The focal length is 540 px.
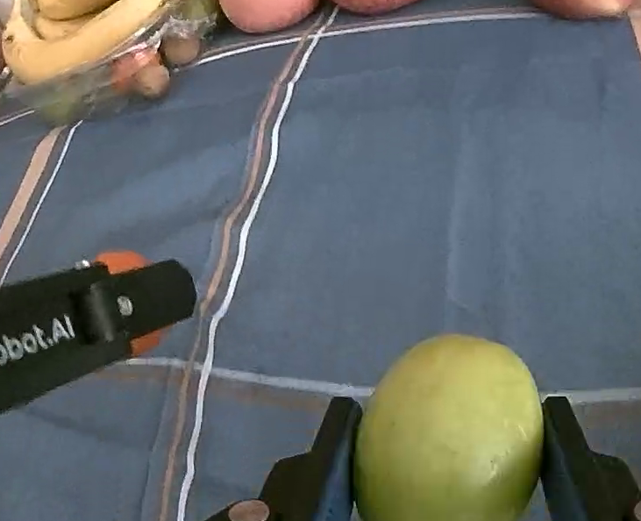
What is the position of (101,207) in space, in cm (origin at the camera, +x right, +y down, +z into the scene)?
(-14.1, -3.3, 32.3)

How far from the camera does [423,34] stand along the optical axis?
0.29 meters

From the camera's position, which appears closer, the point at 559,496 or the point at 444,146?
the point at 559,496

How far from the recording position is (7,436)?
26.1cm

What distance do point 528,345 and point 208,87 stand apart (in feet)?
0.88

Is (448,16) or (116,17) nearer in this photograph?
(448,16)

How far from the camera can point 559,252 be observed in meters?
0.19

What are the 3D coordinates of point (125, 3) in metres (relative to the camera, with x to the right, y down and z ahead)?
(-0.147, -0.178, 0.334)

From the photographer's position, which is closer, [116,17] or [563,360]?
[563,360]

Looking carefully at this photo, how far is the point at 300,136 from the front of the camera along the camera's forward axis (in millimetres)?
282

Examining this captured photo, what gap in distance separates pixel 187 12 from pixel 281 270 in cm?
22.0

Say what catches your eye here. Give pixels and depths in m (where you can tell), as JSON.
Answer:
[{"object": "green apple", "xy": [449, 453], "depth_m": 0.092}, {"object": "orange", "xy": [144, 343]}]

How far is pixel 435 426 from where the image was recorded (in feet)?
0.31

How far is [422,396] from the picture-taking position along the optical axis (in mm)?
99

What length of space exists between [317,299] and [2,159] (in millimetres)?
387

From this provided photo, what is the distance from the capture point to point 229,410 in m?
0.21

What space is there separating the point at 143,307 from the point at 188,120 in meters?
0.22

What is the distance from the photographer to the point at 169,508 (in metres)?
0.20
